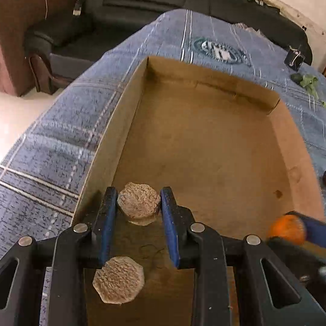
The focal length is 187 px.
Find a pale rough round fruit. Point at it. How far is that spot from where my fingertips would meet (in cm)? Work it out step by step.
Where the fingertips would meet: at (139, 192), depth ≈ 13.1 cm
Pale rough round fruit: at (139, 203), depth ≈ 10.9 cm
Forward = object depth − fingertip depth = 10.9 − 13.1 = -2.2 cm
Right of the fingertips ≈ 0.0 cm
Down from the fingertips ≈ 0.1 cm
Distance = √(forward² + right² + down²) = √((-2.2)² + 0.0² + 0.1²) = 2.2 cm
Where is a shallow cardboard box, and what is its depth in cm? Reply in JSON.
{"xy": [216, 133], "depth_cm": 18.8}
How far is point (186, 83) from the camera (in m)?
0.229
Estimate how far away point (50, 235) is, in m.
0.113
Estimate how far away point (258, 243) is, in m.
0.060
